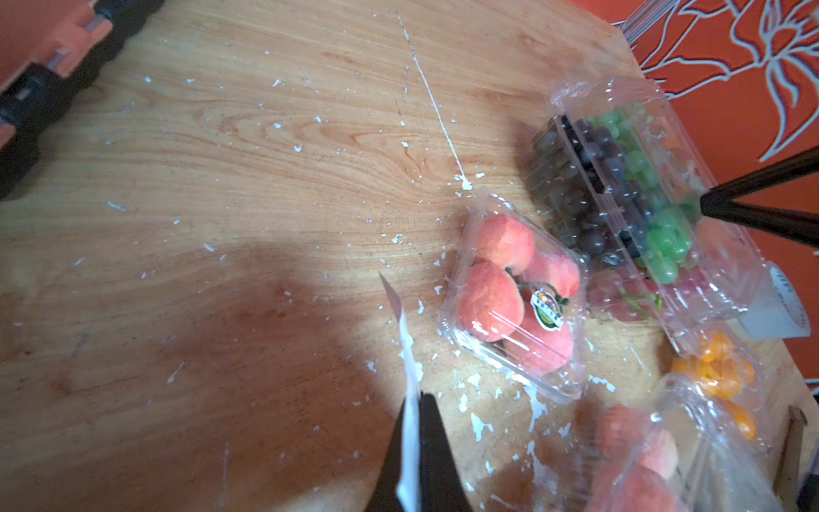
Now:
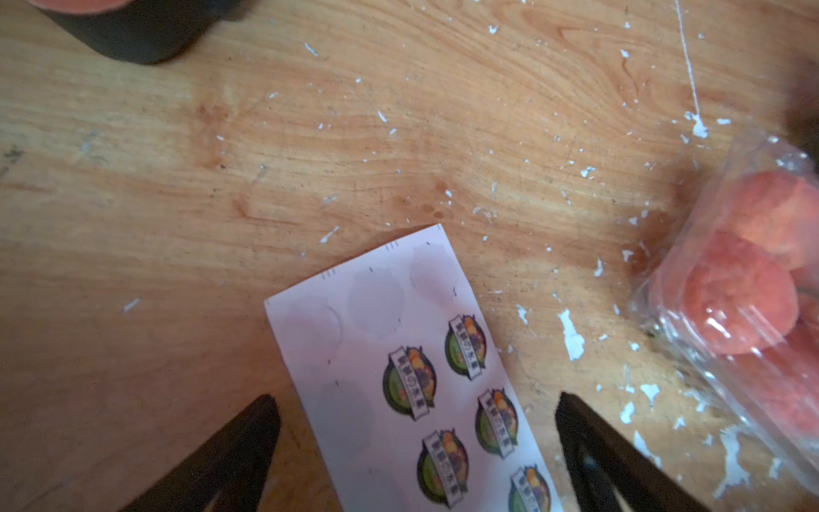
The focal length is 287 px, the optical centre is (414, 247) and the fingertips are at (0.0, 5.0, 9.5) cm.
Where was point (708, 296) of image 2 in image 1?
[477, 309]
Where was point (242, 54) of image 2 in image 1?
[30, 230]
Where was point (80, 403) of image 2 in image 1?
out of view
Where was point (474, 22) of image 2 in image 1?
[280, 145]
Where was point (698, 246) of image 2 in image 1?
[465, 278]
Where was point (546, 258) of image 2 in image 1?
[380, 315]
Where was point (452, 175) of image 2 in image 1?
[287, 277]
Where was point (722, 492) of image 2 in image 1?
[533, 426]
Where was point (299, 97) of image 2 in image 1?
[112, 254]
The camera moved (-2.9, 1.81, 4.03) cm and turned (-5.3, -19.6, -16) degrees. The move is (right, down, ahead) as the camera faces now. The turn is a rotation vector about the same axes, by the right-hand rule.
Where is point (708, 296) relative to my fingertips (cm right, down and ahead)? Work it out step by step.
Match in image 1: (477, 309)
Lens distortion: small
Without the rotation = (477, 309) rotated by (5.3, 19.6, 16) degrees = (570, 320)
Parallax in x = 570 - 708 = -138 px
Pixels from centre = 570 - 414 = 156 px
Depth = (focal length · move right - pixels from centre · move ahead) / parallax = (287 · (-2.9) - 156 · 4.03) / (-138) = (-832.3 - 628.68) / (-138) = -1460.98 / (-138) = 10.6 cm
Right of the camera = (x - centre x) · depth / focal length = (708 - 414) · 10.6 / 287 = 10.9 cm
Down from the camera = (y - centre y) · depth / focal length = (296 - 247) · 10.6 / 287 = 1.8 cm
From the fingertips = (right, down, depth) - fingertips = (10.9, 1.8, 10.6) - (0.0, 5.0, 9.5) = (10.9, -3.2, 1.1) cm
Between the fingers? no
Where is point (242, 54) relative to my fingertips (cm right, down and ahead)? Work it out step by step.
Match in image 1: (30, 230)
Lens distortion: small, but non-square pixels can throw off triangulation
Depth by eye ≈ 11.5 cm
Right of the camera ≈ -6.9 cm
Down from the camera ≈ -7.3 cm
From the fingertips = (right, down, depth) - fingertips = (-6.9, -7.3, 11.5) - (0.0, 5.0, 9.5) = (-6.9, -12.3, 2.0) cm
Between the fingers? no
